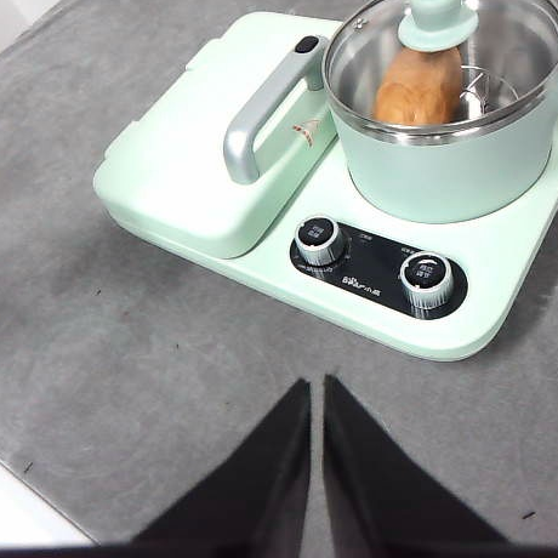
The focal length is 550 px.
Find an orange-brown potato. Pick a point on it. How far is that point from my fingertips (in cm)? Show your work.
Where the fingertips would meet: at (318, 396), depth ≈ 12.3 cm
Orange-brown potato: at (419, 94), depth ≈ 35.5 cm
Forward = object depth - fingertip depth = 35.5 - 12.3 = 23.2 cm
Right of the fingertips ≈ 6.7 cm
Down from the fingertips ≈ -14.1 cm
Straight-line distance = √(forward² + right² + down²) = √(23.2² + 6.7² + (-14.1)²) = 28.0 cm
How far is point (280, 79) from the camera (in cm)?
42.2
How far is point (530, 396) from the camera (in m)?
0.367
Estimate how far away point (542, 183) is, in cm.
39.3
